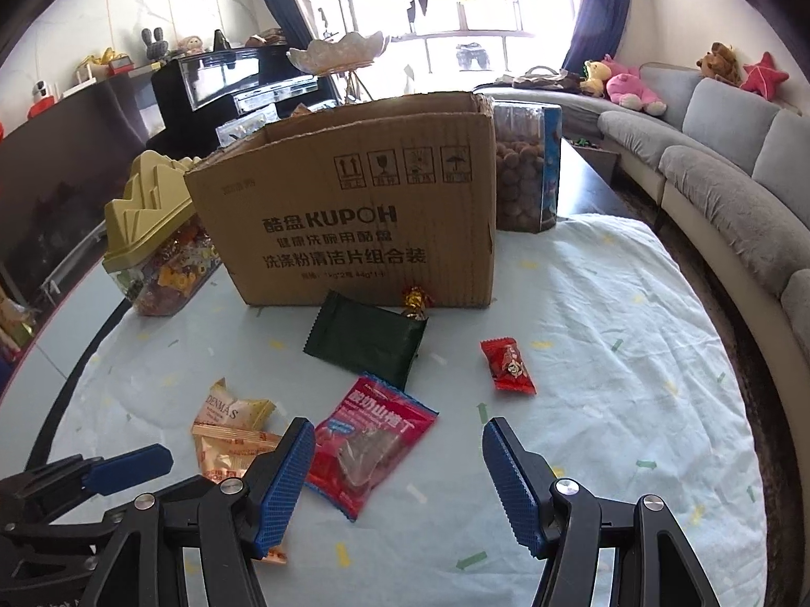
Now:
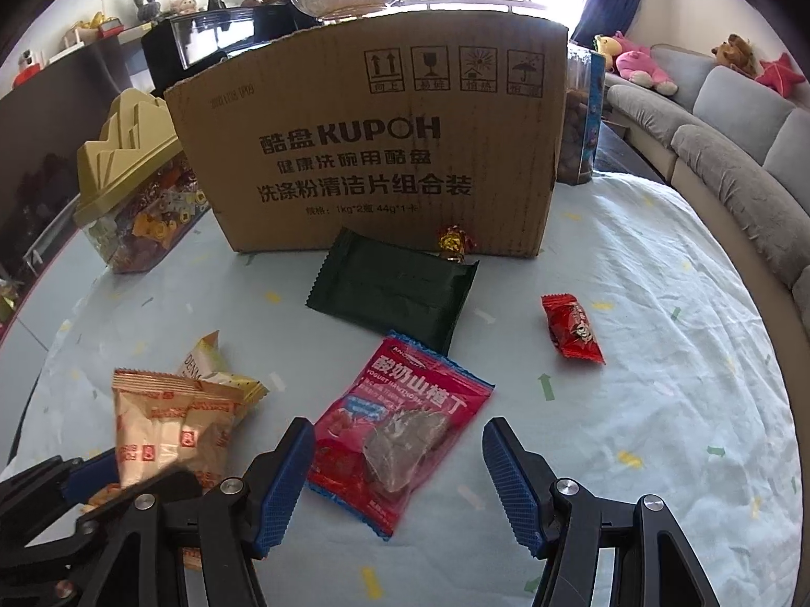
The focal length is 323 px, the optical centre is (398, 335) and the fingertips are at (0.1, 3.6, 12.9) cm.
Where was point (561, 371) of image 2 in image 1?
[497, 400]
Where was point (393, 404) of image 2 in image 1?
[360, 425]
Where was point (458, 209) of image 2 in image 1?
[418, 274]
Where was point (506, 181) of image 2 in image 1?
[452, 250]
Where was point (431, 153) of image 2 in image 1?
[391, 233]
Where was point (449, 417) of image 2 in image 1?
[401, 435]
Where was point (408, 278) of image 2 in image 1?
[377, 332]
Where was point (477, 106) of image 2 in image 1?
[421, 195]
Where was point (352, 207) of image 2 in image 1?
[336, 274]
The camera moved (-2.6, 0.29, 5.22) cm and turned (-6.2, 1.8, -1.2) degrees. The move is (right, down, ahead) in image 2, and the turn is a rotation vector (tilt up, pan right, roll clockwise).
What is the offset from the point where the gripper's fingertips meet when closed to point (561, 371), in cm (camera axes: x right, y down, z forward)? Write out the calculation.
In image 1: (497, 400)
Lens distortion: too large to triangulate
Estimated depth: about 14.3 cm
Right of the camera: about 7.9 cm
Down from the camera: about 1.8 cm
Offset = (right, down, depth) - fingertips = (7.9, 1.8, 14.3) - (0.1, 3.6, 12.9) = (7.8, -1.8, 1.4) cm
Between the fingers? no
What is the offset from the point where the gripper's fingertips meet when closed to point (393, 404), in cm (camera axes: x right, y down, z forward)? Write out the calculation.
In image 1: (360, 425)
Lens distortion: small
Without the rotation = (360, 425) rotated by (6.2, -1.8, 1.2) degrees = (349, 388)
Disparity in x = 349 - 393 = -44 px
Pixels from centre = 349 - 398 = -49 px
Depth = (focal length * move right - pixels from centre * move ahead) / disparity = (323 * (-2.6) - (-49) * 5.22) / (-44) = (-839.8 - (-255.78)) / (-44) = -584.02 / (-44) = 13.3 cm
Right of the camera = (x - centre x) * depth / focal length = (393 - 398) * 13.3 / 323 = -0.2 cm
Down from the camera = (y - centre y) * depth / focal length = (404 - 335) * 13.3 / 323 = 2.8 cm
Offset = (right, down, depth) - fingertips = (-0.2, 2.8, 13.3) - (0.1, 3.6, 12.9) = (-0.3, -0.8, 0.4) cm
Between the fingers? maybe
